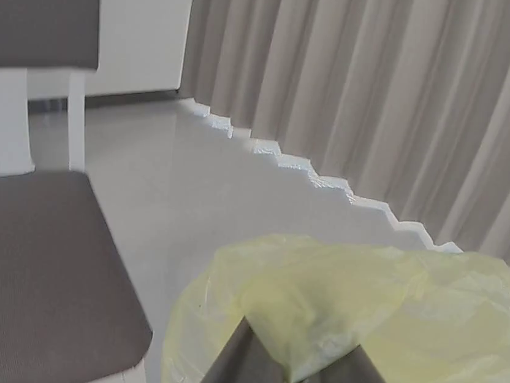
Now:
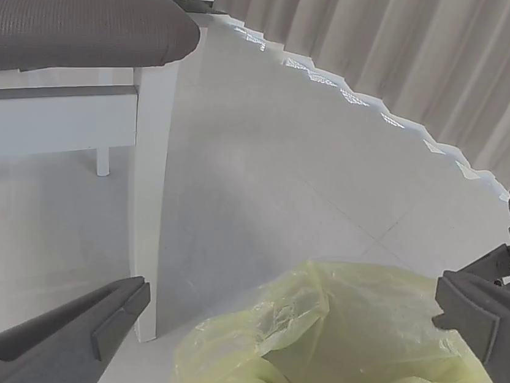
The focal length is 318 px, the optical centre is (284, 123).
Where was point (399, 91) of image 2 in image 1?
[361, 172]
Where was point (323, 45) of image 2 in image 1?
[287, 130]
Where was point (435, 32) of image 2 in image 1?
[389, 117]
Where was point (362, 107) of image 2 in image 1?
[328, 189]
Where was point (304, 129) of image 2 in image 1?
[272, 230]
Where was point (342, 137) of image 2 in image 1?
[308, 232]
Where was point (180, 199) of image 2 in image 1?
[162, 328]
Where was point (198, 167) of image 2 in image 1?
[175, 291]
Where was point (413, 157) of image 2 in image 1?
[377, 240]
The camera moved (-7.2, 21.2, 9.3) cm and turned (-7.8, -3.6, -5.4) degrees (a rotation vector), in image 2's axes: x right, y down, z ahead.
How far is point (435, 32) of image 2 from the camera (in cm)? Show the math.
Match in image 1: (389, 117)
Lens distortion: too large to triangulate
Depth by eye ≈ 119.2 cm
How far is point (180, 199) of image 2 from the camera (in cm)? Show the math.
Match in image 1: (162, 328)
Lens distortion: too large to triangulate
Depth by eye ≈ 65.1 cm
